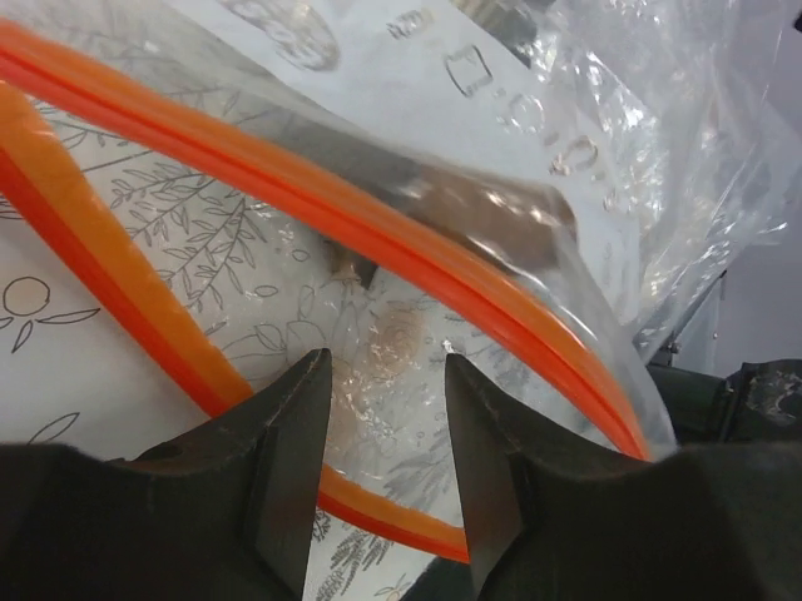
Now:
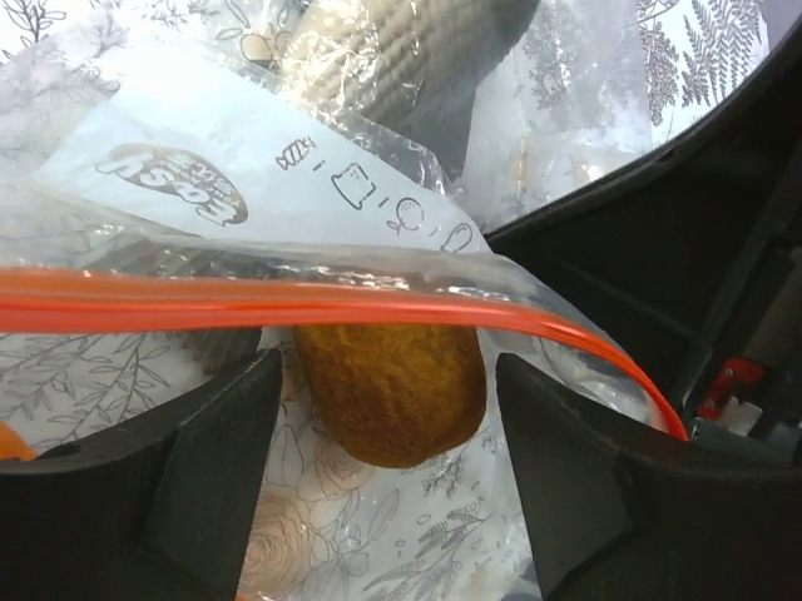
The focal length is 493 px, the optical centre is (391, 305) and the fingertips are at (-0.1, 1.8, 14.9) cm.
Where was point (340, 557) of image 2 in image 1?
[375, 438]
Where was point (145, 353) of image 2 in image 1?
[250, 205]
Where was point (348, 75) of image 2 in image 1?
out of view
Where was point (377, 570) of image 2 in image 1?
[401, 456]
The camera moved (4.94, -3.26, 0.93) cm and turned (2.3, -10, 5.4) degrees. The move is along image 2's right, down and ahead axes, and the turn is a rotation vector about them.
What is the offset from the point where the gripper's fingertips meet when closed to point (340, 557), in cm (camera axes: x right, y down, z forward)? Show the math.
In image 1: (375, 438)
Lens distortion: small
Without the rotation = (375, 438) rotated by (-2.3, 10, -5.4) degrees = (476, 458)
Shift in x = 476 − 340 = 136 px
Pixels from centre = 476 − 391 = 85 px
Depth = (focal length × move right − pixels from centre × move ahead) ÷ shift = (493 × 4.94 − 85 × 0.93) ÷ 136 = (2435.42 − 79.05) ÷ 136 = 2356.37 ÷ 136 = 17.3 cm
Right of the camera = (x − centre x) × depth ÷ focal length = (340 − 391) × 17.3 ÷ 493 = -1.8 cm
Down from the camera = (y − centre y) × depth ÷ focal length = (557 − 305) × 17.3 ÷ 493 = 8.8 cm
Offset = (right, down, depth) − fingertips = (-1.8, 8.8, 17.3) − (-0.1, 1.8, 14.9) = (-1.7, 7.0, 2.4) cm
Between the fingers? no
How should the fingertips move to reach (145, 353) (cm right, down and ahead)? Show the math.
In image 1: (250, 205)
Lens distortion: small
Without the rotation = (250, 205) rotated by (-2.3, 10, -5.4) degrees = (333, 238)
Shift in x = 333 − 145 = 188 px
Pixels from centre = 333 − 391 = -58 px
Depth = (focal length × move right − pixels from centre × move ahead) ÷ shift = (493 × 4.94 − (-58) × 0.93) ÷ 188 = (2435.42 − (-53.94)) ÷ 188 = 2489.36 ÷ 188 = 13.2 cm
Right of the camera = (x − centre x) × depth ÷ focal length = (145 − 391) × 13.2 ÷ 493 = -6.6 cm
Down from the camera = (y − centre y) × depth ÷ focal length = (353 − 305) × 13.2 ÷ 493 = 1.3 cm
Offset = (right, down, depth) − fingertips = (-6.6, 1.3, 13.2) − (-0.1, 1.8, 14.9) = (-6.5, -0.5, -1.7) cm
Between the fingers? no
